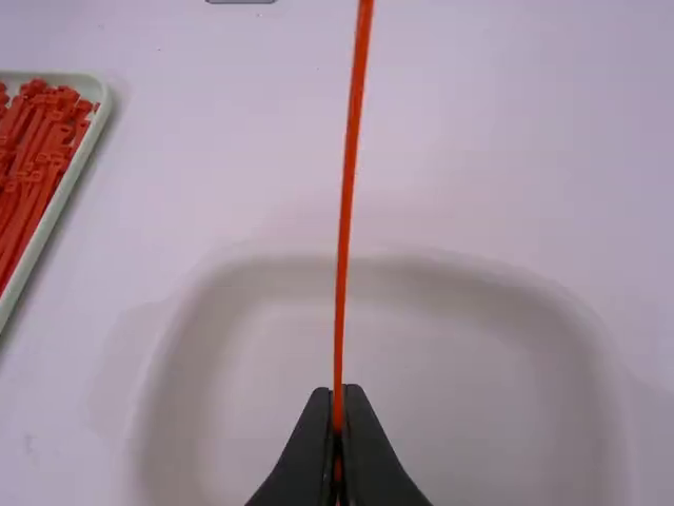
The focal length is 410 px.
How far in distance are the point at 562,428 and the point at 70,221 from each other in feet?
0.986

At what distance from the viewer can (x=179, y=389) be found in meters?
0.187

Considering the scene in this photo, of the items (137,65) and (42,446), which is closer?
(42,446)

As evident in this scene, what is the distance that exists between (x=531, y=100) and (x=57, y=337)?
318 mm

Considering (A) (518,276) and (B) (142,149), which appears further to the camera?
(B) (142,149)

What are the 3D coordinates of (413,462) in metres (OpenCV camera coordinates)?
(0.033, 0.090, 0.181)

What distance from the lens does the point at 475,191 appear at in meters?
0.237

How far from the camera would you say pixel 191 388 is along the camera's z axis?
0.193 m

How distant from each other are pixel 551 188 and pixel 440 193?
0.201 ft

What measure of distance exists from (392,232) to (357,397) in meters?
0.157

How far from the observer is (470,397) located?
189mm

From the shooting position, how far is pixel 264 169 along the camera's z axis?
264 millimetres

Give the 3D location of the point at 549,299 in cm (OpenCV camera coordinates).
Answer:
(8.7, 1.7, 17.0)

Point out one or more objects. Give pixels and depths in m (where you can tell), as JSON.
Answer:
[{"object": "dish", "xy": [591, 315], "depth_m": 0.200}, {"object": "cable tie", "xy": [348, 190]}, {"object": "tray", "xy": [64, 178], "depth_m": 0.265}]

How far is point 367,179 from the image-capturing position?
0.819ft

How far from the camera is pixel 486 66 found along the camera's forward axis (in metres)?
0.275

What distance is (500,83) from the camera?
0.876ft
